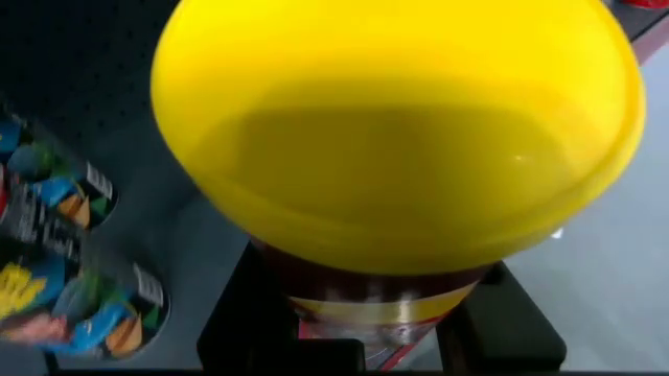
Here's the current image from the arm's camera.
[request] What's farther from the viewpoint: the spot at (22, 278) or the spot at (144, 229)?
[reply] the spot at (144, 229)
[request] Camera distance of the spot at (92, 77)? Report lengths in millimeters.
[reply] approx. 345 mm
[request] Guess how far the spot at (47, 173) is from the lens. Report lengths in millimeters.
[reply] approx. 255 mm
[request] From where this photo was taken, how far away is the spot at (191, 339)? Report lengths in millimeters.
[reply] approx. 250 mm
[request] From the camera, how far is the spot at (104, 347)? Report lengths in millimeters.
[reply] approx. 211 mm
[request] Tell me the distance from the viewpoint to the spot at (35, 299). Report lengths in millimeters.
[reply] approx. 154 mm
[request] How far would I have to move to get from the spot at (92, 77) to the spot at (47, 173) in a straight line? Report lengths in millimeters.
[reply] approx. 142 mm
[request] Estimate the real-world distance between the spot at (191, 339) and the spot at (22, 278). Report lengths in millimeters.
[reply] approx. 130 mm
